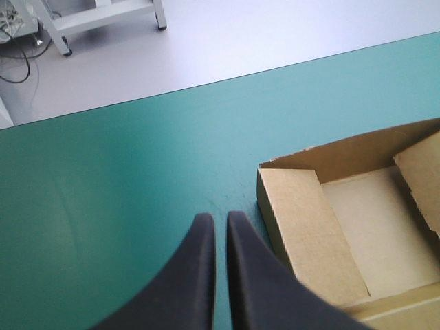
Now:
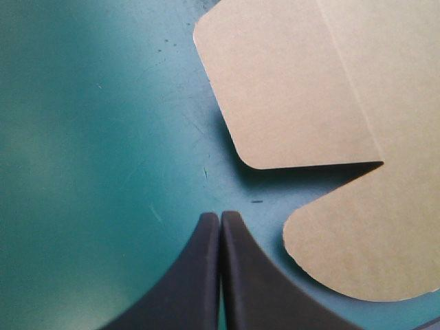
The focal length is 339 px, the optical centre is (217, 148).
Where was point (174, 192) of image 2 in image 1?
out of view
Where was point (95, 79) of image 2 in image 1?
out of view
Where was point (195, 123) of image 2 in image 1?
out of view
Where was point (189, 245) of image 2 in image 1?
on the gripper
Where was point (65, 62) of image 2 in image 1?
out of view
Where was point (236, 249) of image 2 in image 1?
on the gripper
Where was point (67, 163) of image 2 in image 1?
out of view
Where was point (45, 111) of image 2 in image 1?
out of view
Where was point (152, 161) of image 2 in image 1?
out of view
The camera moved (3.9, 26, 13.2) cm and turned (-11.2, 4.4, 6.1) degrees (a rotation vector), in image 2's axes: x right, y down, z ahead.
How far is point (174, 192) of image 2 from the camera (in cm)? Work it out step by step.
Same point in image 1: out of view, so can't triangulate
Depth by eye: about 29.0 cm
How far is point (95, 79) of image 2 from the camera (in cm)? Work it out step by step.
Same point in image 1: out of view, so can't triangulate
Depth by eye: about 33.6 cm
